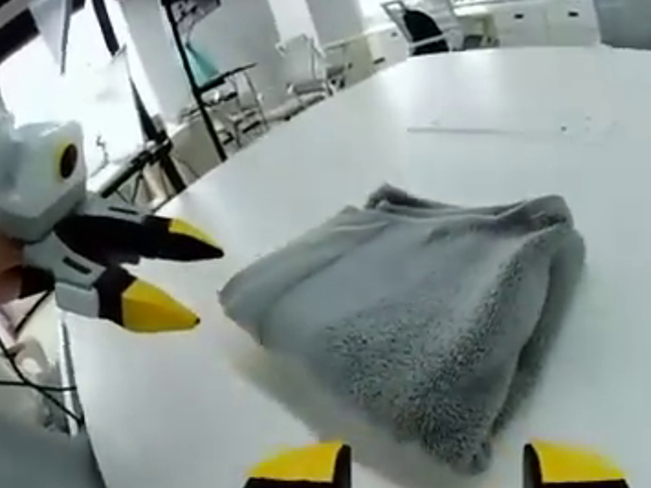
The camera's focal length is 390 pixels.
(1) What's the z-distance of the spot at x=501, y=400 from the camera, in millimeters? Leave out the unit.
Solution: 150
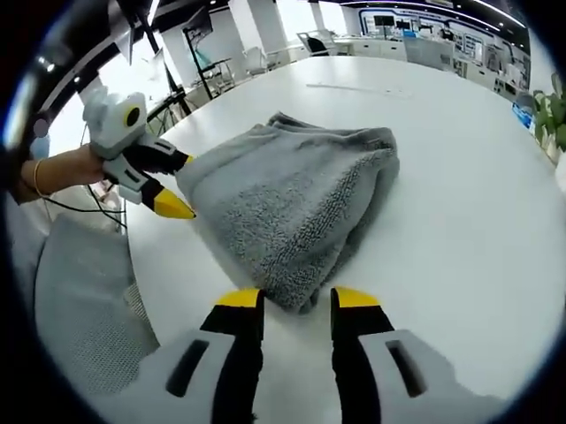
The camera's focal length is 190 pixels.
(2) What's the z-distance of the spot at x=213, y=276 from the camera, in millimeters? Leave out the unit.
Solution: 161
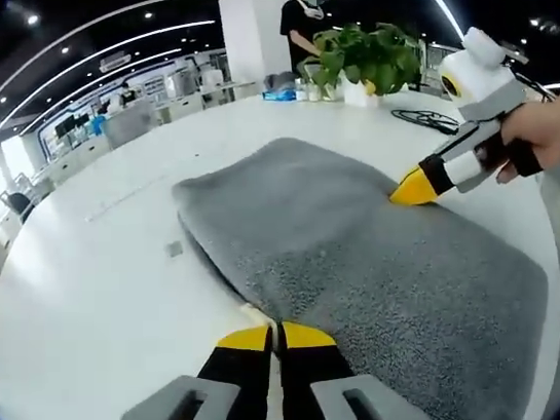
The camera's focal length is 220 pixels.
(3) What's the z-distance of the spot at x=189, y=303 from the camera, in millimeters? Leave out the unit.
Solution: 139
